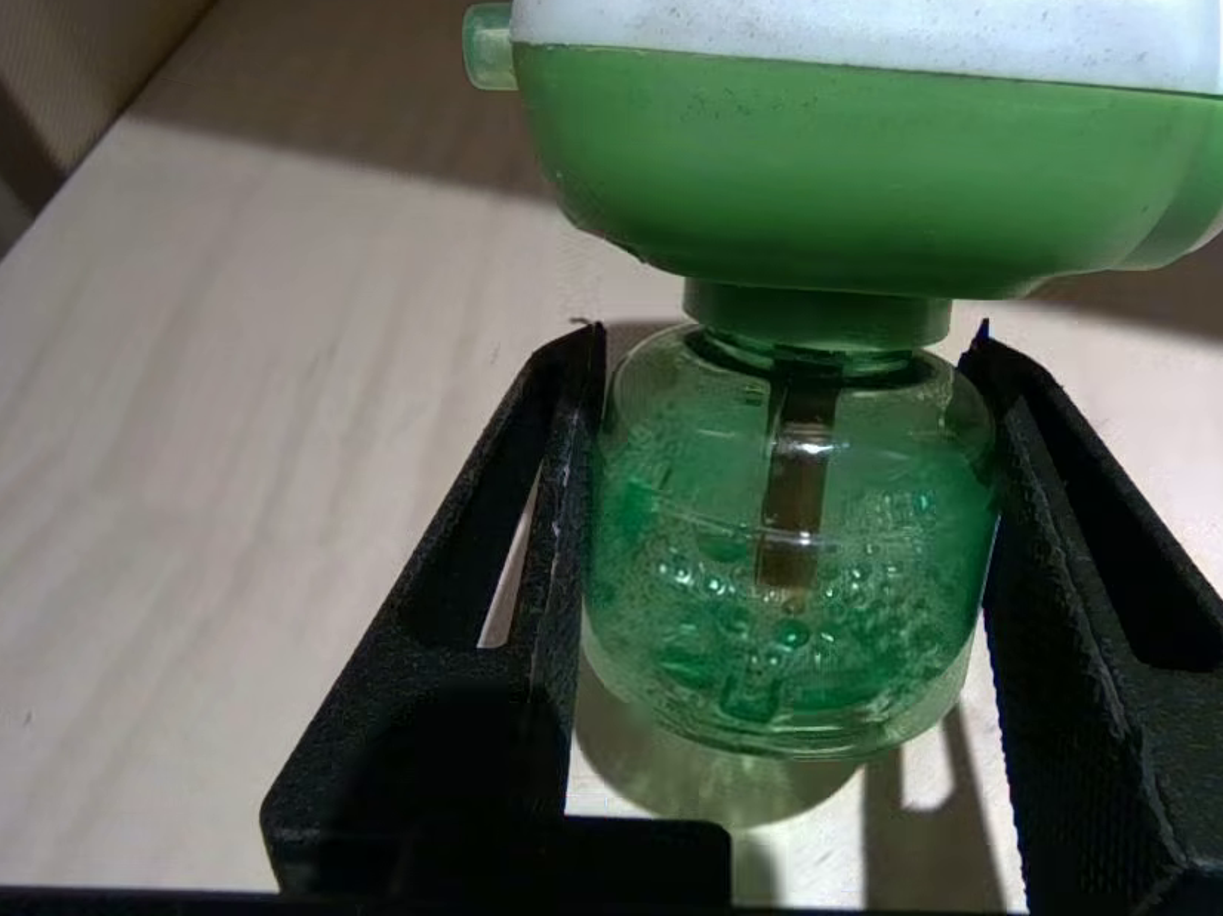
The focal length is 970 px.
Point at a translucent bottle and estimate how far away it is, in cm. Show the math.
Position in the image: (794, 521)
Opposite edges: (767, 754), (813, 350)
Span in the image = √((813 - 767)² + (754 - 350)²) = 407 px
Real span ≈ 4.5 cm
Depth = focal length · real span / span in the image = 970 · 4.5 / 407 = 10.7 cm
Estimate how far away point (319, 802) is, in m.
0.068
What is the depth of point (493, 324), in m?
0.176
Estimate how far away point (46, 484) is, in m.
0.154
